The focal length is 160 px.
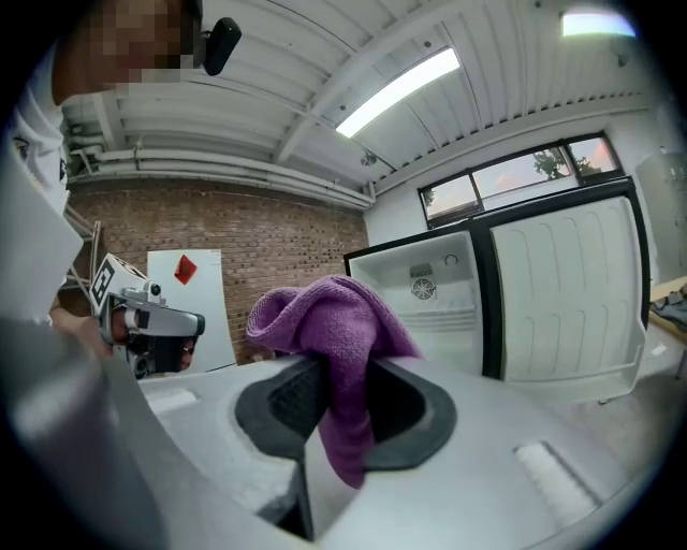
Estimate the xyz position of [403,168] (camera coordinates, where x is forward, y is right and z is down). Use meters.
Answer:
(2.284, 0.899, -1.672)

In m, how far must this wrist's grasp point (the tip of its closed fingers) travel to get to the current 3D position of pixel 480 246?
0.32

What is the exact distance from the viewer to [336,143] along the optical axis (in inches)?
65.80

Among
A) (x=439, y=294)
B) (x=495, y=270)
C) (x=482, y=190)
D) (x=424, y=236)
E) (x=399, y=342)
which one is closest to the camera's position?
(x=399, y=342)

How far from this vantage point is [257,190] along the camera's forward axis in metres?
1.71

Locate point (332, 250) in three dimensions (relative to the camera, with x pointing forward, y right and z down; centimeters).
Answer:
(242.0, -23.0, -31.1)

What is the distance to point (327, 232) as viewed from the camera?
2410 mm

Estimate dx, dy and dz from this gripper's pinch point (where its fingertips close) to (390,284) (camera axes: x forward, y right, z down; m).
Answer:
(0.540, 0.182, -0.001)

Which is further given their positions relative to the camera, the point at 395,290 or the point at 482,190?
the point at 482,190

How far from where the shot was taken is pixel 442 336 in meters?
0.53

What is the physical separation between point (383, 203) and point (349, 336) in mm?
3064

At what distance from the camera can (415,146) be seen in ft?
5.93

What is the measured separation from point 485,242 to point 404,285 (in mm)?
374

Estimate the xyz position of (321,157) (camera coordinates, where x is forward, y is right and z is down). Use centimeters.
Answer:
(188.0, -34.6, -151.9)

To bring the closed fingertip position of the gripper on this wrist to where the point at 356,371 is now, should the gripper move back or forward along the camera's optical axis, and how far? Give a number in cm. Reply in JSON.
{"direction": "back", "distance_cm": 2.2}

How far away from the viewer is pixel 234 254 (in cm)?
149.4

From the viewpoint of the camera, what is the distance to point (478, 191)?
182.4cm

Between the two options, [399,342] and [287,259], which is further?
[287,259]

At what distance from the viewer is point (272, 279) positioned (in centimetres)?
175.3

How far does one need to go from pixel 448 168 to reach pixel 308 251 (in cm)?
244.3

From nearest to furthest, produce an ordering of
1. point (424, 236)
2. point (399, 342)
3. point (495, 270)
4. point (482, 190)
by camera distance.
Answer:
point (399, 342) < point (495, 270) < point (424, 236) < point (482, 190)

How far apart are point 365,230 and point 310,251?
132.5 cm

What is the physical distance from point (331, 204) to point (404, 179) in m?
1.26

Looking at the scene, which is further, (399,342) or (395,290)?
(395,290)

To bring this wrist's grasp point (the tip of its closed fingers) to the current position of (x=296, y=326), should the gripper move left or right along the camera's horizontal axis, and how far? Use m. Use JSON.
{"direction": "left", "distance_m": 0.025}

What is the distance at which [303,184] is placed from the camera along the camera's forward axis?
187.0 cm

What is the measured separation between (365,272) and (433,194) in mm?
2517
